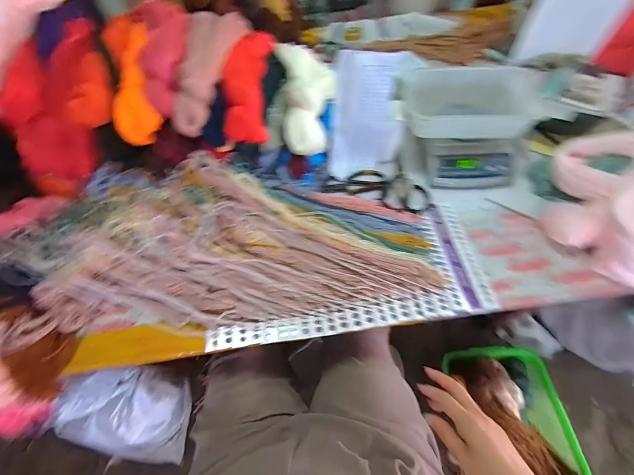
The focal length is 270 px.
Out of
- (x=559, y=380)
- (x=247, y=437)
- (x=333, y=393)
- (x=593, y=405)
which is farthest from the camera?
(x=559, y=380)

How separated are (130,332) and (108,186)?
1.046ft

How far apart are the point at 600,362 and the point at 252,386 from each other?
3.281 feet

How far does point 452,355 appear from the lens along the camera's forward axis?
2.890ft

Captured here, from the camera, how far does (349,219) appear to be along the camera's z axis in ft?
1.867

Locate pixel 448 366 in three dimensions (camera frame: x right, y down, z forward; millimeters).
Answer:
(413, 406, 865)

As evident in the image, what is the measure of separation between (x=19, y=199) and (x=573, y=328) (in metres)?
1.469

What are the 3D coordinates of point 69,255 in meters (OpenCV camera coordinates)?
(-0.478, 0.035, 0.531)

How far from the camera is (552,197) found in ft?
1.922

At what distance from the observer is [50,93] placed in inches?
19.01

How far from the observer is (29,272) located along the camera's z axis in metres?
0.499

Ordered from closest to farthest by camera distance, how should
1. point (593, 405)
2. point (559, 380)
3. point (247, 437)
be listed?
point (247, 437), point (593, 405), point (559, 380)

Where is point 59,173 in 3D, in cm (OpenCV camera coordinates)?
(-54.9, -13.6, 58.6)

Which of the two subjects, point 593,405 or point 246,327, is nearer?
point 246,327

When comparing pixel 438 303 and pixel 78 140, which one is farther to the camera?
pixel 78 140

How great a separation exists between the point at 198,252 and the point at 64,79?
1.266 ft

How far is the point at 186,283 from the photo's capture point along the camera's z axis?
0.531 m

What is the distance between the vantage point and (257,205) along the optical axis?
22.85 inches

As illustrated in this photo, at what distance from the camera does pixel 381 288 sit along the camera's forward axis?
501 mm

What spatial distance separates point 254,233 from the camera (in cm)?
54.9

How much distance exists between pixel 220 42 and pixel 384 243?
1.797 feet

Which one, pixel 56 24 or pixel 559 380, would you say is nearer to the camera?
pixel 56 24

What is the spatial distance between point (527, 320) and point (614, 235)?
551 mm
